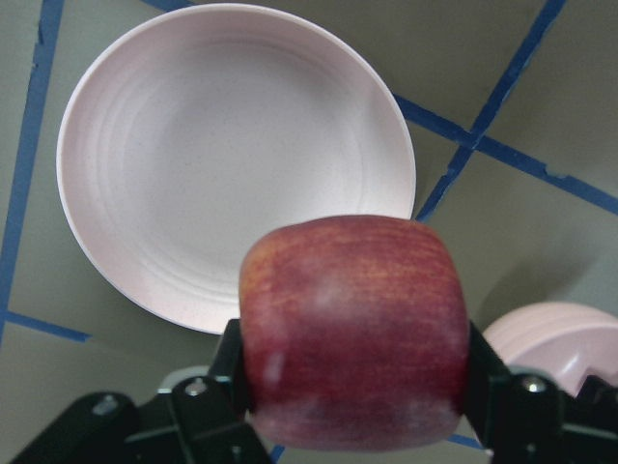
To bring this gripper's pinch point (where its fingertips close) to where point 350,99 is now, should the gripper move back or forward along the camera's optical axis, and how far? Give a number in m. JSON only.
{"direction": "forward", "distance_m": 0.086}

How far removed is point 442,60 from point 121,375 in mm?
317

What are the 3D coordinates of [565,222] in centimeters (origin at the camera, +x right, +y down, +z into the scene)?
(16.8, -0.5, 30.5)

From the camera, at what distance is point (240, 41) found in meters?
0.23

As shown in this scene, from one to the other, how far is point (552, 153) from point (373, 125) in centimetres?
12.1

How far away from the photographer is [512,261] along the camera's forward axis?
0.32 meters

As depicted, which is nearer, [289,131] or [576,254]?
[289,131]

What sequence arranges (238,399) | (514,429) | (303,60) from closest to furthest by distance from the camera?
(514,429), (238,399), (303,60)

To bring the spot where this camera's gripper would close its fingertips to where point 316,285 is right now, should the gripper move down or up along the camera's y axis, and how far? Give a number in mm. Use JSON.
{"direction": "up", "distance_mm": 23}

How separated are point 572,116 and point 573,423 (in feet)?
0.75

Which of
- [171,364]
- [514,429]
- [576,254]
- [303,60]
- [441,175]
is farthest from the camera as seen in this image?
[171,364]

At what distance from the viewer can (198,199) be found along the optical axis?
10.96 inches

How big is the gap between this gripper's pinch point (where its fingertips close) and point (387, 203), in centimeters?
12.8

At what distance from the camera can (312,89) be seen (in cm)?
24.8

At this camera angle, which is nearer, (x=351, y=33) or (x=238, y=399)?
(x=238, y=399)

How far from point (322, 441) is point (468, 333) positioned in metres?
0.05

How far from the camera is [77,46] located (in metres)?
0.24

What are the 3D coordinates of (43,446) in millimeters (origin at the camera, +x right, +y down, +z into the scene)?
(-53, 42, 88)

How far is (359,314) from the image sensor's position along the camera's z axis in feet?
0.41

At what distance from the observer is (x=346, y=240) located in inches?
5.38

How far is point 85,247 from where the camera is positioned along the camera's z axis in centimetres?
26.2

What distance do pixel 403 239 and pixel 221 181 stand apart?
0.16 metres

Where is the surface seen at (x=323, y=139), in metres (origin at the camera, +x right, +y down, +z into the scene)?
(0.004, -0.053, 0.265)

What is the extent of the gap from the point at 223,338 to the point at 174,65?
6.34 inches

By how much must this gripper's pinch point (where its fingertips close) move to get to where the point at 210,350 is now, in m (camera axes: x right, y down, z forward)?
(-0.092, 0.052, 0.181)

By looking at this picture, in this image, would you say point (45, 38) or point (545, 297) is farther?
point (545, 297)

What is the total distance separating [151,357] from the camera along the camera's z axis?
34.0 cm
